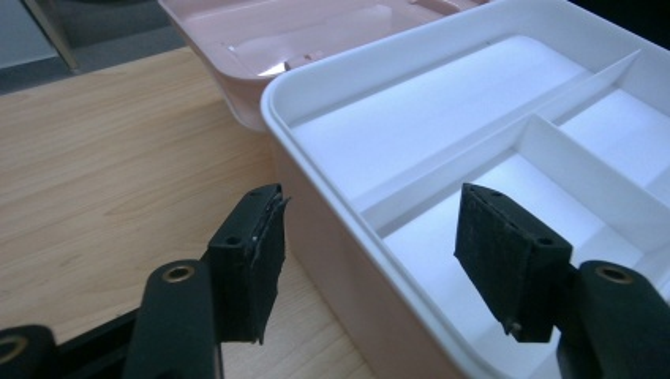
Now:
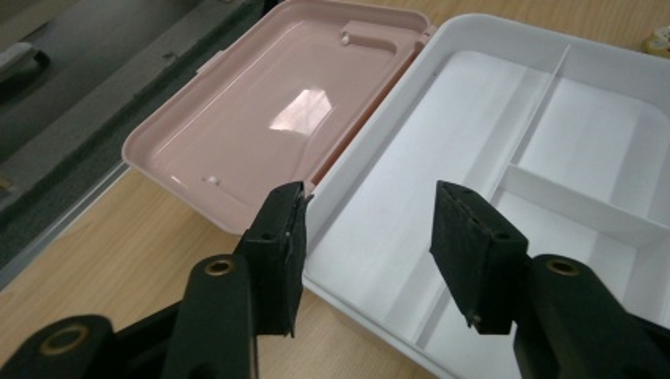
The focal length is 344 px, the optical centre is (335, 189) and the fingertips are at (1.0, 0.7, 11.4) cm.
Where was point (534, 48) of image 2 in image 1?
[601, 48]
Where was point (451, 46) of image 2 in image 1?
[514, 25]
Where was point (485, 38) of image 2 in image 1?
[553, 27]
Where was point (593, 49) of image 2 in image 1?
[663, 60]
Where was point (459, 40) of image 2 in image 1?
[526, 20]
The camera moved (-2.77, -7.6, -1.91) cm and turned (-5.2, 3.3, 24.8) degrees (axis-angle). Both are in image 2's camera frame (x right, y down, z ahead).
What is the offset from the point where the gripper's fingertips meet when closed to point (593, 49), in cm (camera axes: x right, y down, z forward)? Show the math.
In image 1: (663, 60)
Lens distortion: small
Corrected for the turn = (663, 60) rotated by (5.2, -3.3, -24.8) degrees = (555, -94)
Disparity in y = -94 − 49 = -143 px
Pixels from centre = -94 − 189 = -283 px
Depth = (focal length × move down − pixels from centre × move ahead) / disparity = (344 × (-7.6) − (-283) × (-1.91)) / (-143) = (-2614.4 − 540.53) / (-143) = -3154.93 / (-143) = 22.1 cm
Right of the camera ≈ 16.8 cm
Down from the camera ≈ -9.1 cm
From the fingertips = (right, down, depth) − fingertips = (16.8, -9.1, 22.1) − (1.0, 0.7, 11.4) = (15.8, -9.8, 10.7) cm
Between the fingers? no
